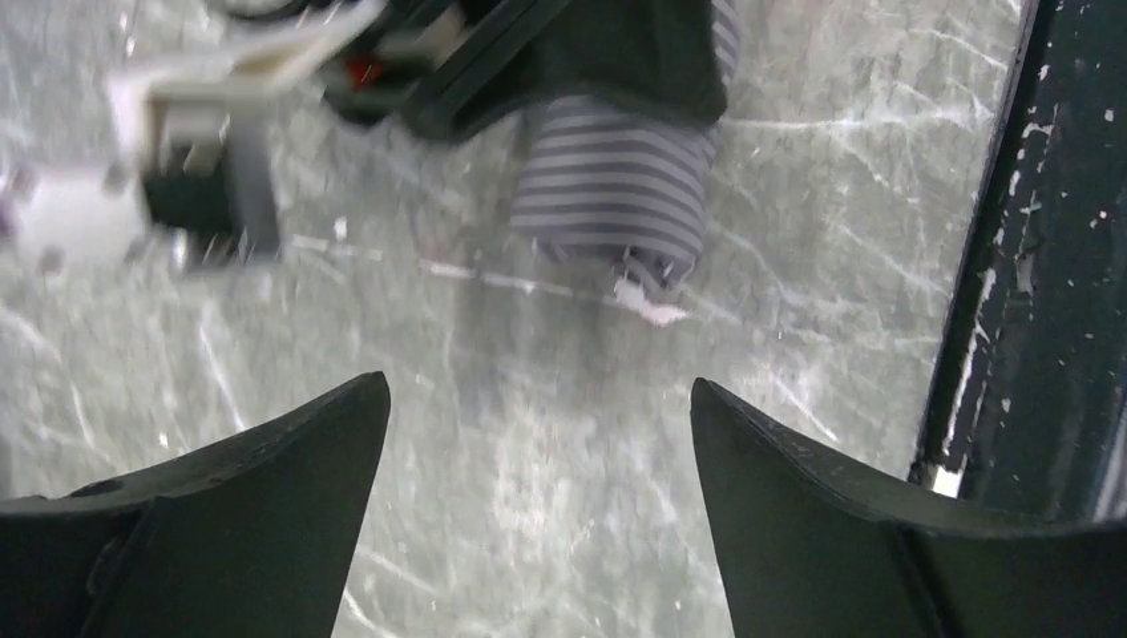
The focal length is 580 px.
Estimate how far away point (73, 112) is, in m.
0.251
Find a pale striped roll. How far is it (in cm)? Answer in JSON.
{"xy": [608, 202], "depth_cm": 18.2}
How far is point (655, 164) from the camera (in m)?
0.185
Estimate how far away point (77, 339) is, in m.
0.258
